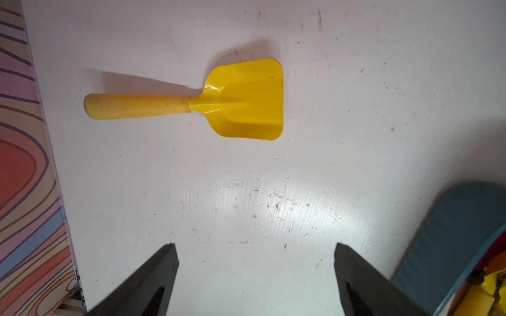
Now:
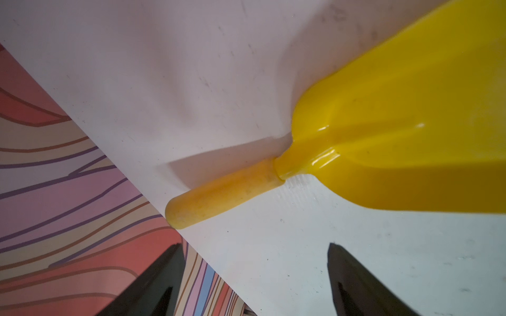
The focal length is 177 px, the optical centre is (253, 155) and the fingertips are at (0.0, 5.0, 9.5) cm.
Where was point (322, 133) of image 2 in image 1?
[217, 94]
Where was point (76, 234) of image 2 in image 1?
out of view
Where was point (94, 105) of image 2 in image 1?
out of view
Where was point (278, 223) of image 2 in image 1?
[169, 151]
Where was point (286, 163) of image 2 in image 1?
[195, 100]
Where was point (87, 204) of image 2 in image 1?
out of view
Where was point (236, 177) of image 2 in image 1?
[162, 96]
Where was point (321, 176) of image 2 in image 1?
[208, 117]
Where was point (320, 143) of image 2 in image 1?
[214, 98]
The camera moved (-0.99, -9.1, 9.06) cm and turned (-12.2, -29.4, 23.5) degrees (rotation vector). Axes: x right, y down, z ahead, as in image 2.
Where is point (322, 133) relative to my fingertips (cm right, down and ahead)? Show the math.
In image 1: (217, 94)
Lens distortion: small
Corrected for the turn = (217, 94) rotated by (12.2, 29.4, -23.5) degrees = (276, 51)
Parallax in y = 51 - 133 = -82 px
Pixels from centre = 51 - 155 = -104 px
Depth = (focal length · move down - pixels from centre · move ahead) / parallax = (177 · (-9.1) - (-104) · 9.06) / (-82) = (-1610.7 - (-942.24)) / (-82) = -668.46 / (-82) = 8.2 cm
Right of the camera = (x - centre x) · depth / focal length = (322 - 253) · 8.2 / 177 = 3.2 cm
Down from the camera = (y - centre y) · depth / focal length = (133 - 155) · 8.2 / 177 = -1.0 cm
Offset = (right, down, depth) - fingertips = (3.2, -1.0, 8.2) - (0.0, 5.0, 9.5) = (3.2, -6.0, -1.3) cm
Between the fingers? no
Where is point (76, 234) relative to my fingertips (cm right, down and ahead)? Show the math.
In image 1: out of view, so can't triangulate
Depth by eye ≈ 20.3 cm
Right of the camera ≈ -20.4 cm
Down from the camera ≈ 8.5 cm
Offset = (right, down, depth) - fingertips = (-20.4, 8.5, 20.3) - (0.0, 5.0, 9.5) = (-20.4, 3.5, 10.8) cm
Between the fingers? no
